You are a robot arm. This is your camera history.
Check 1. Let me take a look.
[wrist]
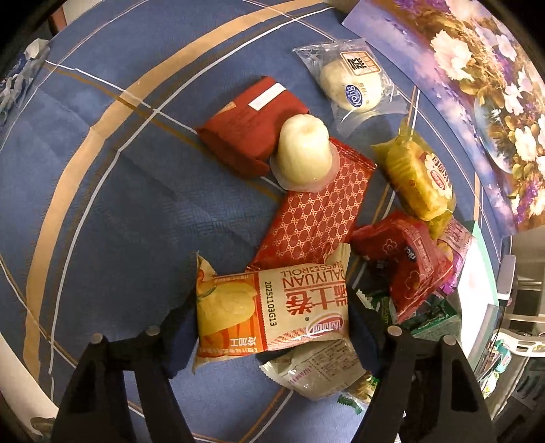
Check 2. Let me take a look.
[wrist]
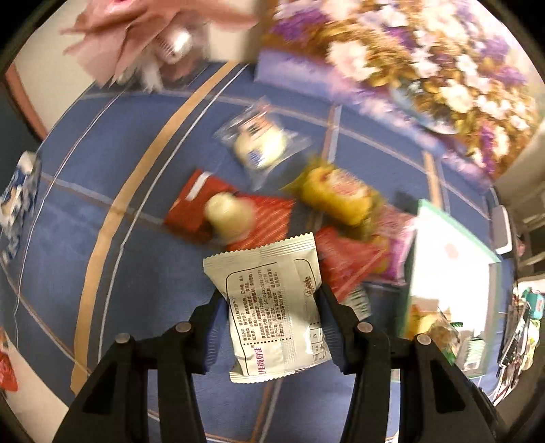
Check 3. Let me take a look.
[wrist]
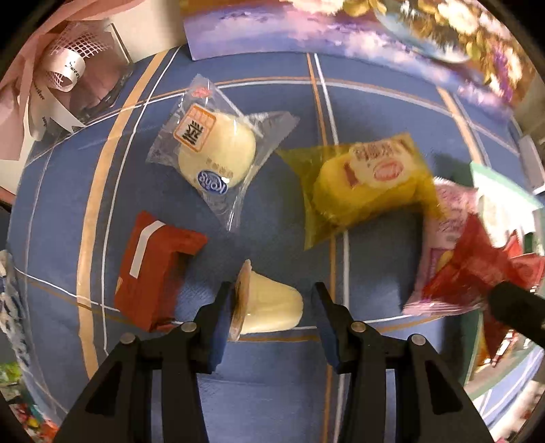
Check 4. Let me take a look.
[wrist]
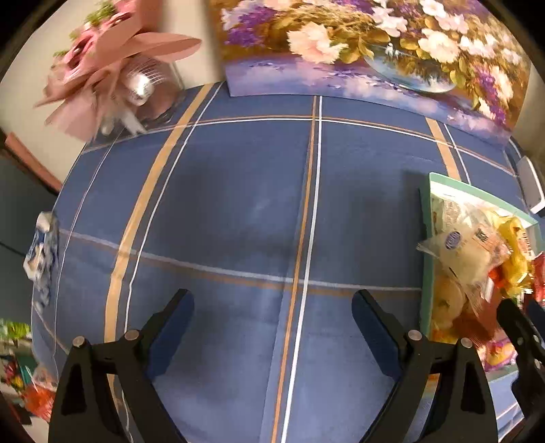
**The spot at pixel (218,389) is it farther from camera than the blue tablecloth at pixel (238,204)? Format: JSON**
{"estimate": false}

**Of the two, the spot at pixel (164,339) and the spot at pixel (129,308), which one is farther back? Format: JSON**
{"estimate": "spot at pixel (129,308)"}

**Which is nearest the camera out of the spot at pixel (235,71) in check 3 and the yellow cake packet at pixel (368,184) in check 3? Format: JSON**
{"estimate": "yellow cake packet at pixel (368,184) in check 3"}

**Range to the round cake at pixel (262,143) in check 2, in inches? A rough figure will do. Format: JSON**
{"estimate_in": 8}

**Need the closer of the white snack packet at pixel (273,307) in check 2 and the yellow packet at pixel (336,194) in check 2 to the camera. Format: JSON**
{"estimate": "white snack packet"}

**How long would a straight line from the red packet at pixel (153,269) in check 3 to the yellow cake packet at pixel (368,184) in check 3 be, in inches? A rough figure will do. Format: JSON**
{"estimate_in": 5}

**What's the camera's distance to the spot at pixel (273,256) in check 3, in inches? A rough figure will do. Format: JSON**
{"estimate_in": 5}

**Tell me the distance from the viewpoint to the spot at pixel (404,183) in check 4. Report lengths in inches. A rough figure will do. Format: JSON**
{"estimate_in": 8}

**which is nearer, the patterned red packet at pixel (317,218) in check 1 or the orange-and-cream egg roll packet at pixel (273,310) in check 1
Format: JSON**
{"estimate": "orange-and-cream egg roll packet"}

